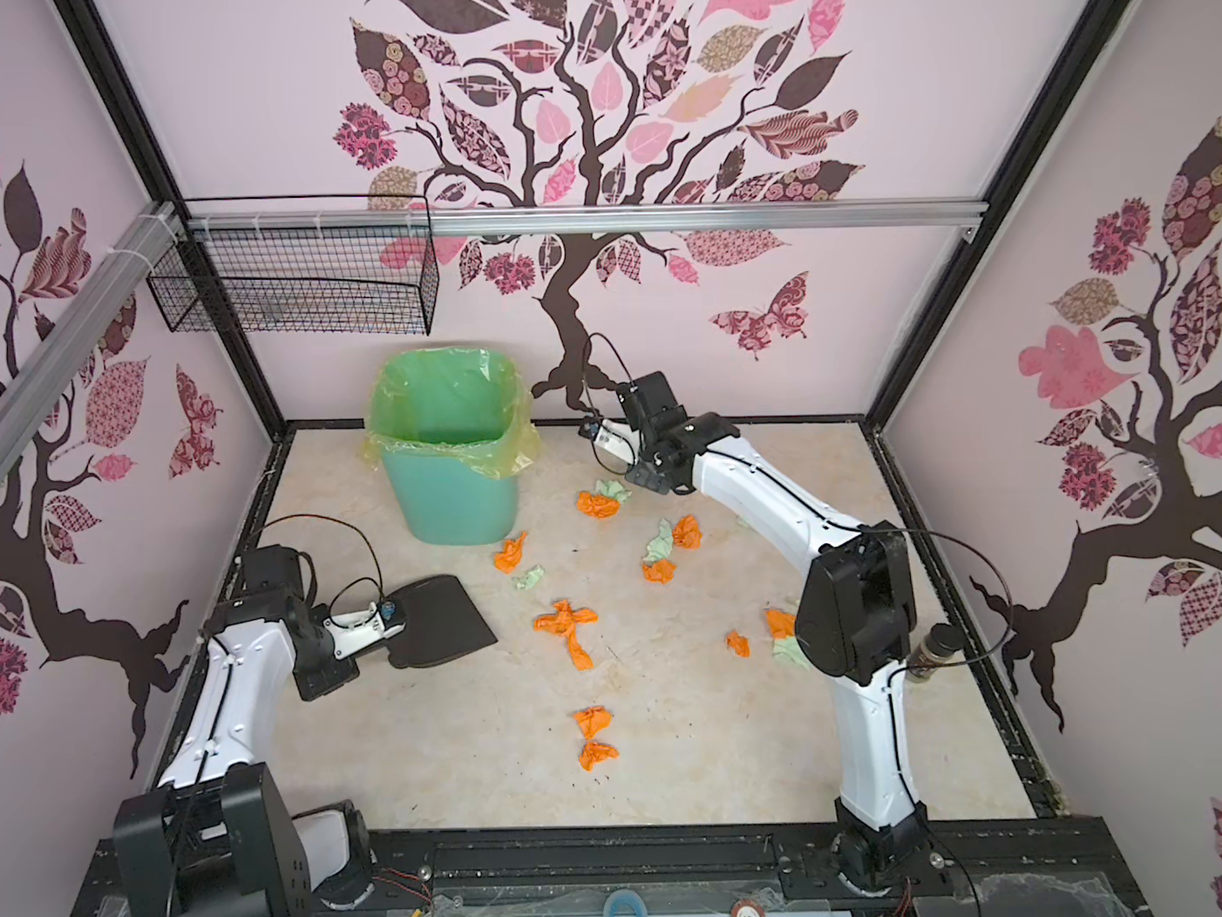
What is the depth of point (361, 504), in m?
1.117
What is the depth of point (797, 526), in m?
0.586
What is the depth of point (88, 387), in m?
0.770
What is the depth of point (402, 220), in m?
0.922
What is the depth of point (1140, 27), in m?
0.727
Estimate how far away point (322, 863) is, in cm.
59.2
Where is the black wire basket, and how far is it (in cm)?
(383, 281), 81.9 cm
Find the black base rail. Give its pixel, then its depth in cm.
(429, 882), 74.6 cm
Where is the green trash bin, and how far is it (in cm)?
(451, 428), 102.9 cm
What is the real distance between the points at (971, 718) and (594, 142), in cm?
96.2
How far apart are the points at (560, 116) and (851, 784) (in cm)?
88.0
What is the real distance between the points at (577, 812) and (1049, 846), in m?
0.586
